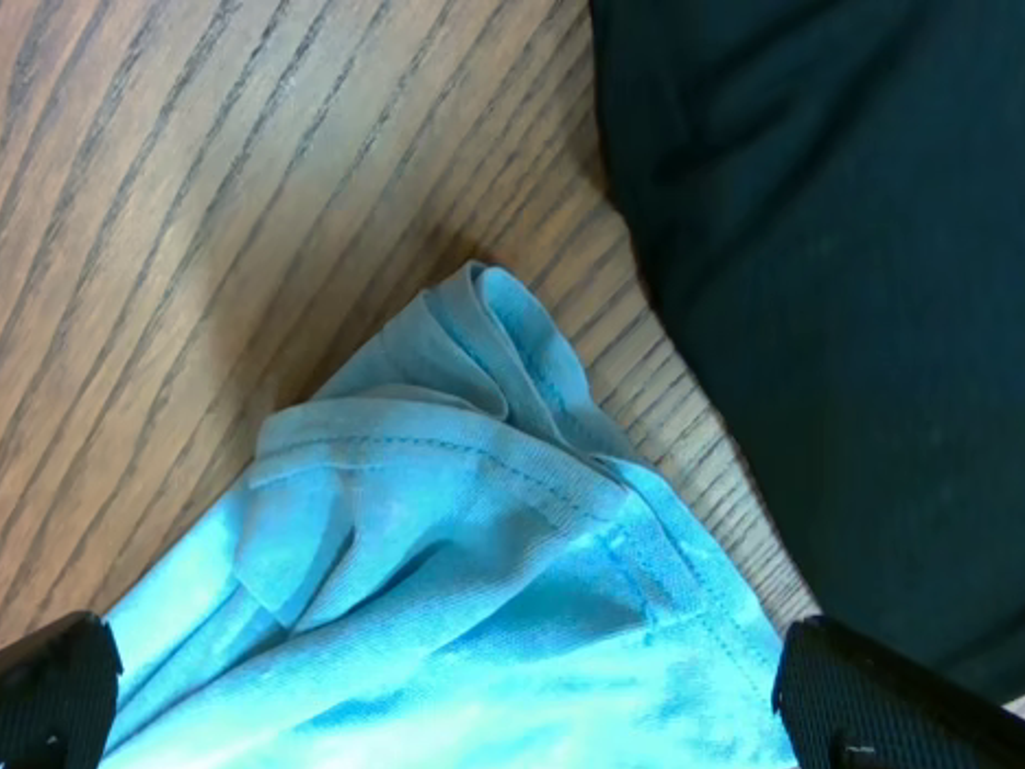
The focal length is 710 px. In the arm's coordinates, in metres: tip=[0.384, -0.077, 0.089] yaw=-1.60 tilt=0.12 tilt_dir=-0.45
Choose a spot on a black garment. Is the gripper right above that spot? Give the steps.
Black garment: at (879, 154)
Spot straight below the gripper: (433, 455)
Gap right in the picture ≈ 0.104 m
Gap up in the picture ≈ 0.065 m
Picture right, in the arm's axes = (cos(yaw), sin(yaw)) = (cos(-1.60), sin(-1.60)) = (-0.029, -1.000)
Picture up, in the arm's axes = (-sin(yaw), cos(yaw)) = (1.000, -0.029)
Move = gap right × picture right + gap up × picture up = 0.104 × (-0.029, -1.000) + 0.065 × (1.000, -0.029) = (0.062, -0.106) m
Goal = tip + move = (0.384, -0.077) + (0.062, -0.106) = (0.446, -0.183) m
Distance to move = √(0.062² + (-0.106)²) = 0.123 m
Lined up (within 0.02 m)? 0.123 ≥ 0.02, so no
